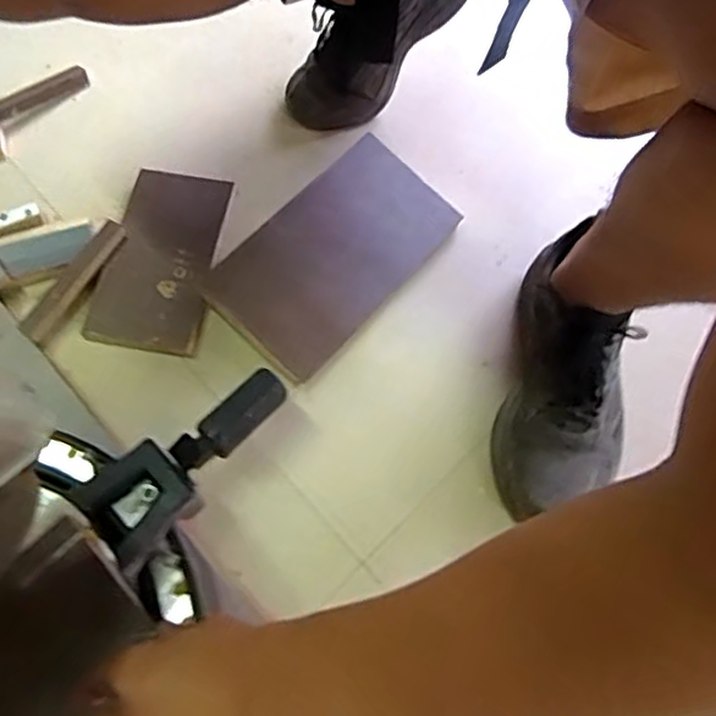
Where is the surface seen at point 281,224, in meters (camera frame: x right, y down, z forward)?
(-0.079, -0.138, 0.697)

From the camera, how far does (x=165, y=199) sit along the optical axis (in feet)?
2.35

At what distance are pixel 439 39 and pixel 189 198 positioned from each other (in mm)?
355

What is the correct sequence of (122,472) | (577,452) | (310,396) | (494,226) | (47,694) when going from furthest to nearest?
(494,226)
(310,396)
(577,452)
(122,472)
(47,694)

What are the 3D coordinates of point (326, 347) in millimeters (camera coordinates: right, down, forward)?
(-31, -12, 671)

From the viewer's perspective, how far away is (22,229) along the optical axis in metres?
0.69

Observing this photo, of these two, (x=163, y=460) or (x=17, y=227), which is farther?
(x=17, y=227)

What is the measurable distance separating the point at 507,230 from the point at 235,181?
0.30m

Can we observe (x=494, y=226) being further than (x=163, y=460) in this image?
Yes

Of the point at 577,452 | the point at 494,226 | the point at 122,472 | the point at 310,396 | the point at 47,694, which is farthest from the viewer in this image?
the point at 494,226

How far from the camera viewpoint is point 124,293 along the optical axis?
2.220ft

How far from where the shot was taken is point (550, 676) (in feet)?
0.87

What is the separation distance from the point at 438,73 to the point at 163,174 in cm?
34.6

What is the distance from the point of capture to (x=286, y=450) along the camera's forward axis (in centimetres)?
66.0

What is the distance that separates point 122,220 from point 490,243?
39.7 cm

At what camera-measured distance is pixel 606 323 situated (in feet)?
1.94

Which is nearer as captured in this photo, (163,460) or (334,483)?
(163,460)

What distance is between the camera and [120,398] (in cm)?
65.0

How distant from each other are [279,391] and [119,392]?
173 millimetres

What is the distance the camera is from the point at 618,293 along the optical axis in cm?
50.4

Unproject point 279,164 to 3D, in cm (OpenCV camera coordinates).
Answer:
(-9.0, -22.1, 76.5)

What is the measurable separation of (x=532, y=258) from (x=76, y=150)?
1.741 ft

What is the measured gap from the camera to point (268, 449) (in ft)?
2.15
